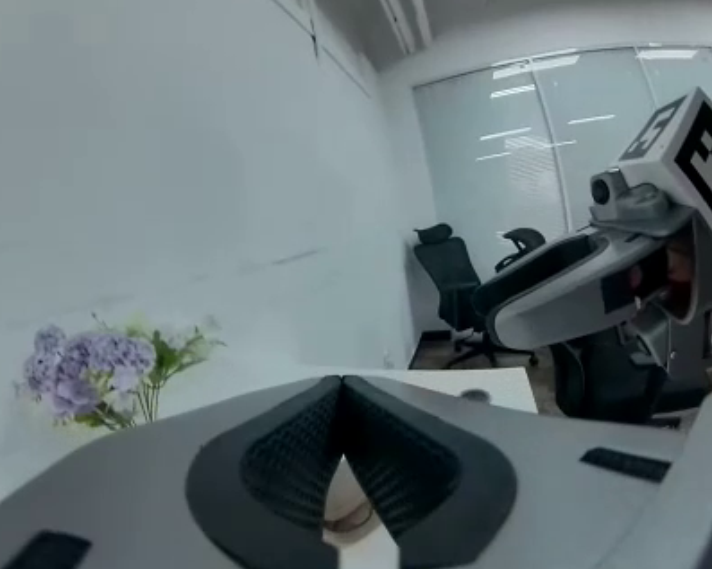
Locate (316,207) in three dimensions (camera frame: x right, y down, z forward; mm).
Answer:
(-145, -282, 954)

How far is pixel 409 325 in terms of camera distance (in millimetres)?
2144

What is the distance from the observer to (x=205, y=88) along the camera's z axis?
49.0 cm

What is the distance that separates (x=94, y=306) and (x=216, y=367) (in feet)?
0.883

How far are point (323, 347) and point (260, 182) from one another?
57.6 cm

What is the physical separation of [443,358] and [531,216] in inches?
54.54

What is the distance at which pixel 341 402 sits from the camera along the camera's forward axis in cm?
10.6

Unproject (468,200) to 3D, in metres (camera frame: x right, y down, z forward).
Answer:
(0.977, -0.702, 2.151)

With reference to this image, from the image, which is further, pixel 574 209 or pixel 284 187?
pixel 574 209

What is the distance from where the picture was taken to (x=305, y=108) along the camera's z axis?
3.020ft

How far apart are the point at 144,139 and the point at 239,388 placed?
0.553 metres

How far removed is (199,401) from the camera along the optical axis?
47.3 cm

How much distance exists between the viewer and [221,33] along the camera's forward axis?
1.670 ft

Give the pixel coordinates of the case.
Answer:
(343, 507)

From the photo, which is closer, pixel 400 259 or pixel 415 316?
pixel 400 259

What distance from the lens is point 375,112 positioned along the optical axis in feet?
6.129

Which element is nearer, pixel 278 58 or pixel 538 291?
pixel 538 291

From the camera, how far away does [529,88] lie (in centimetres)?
169.6
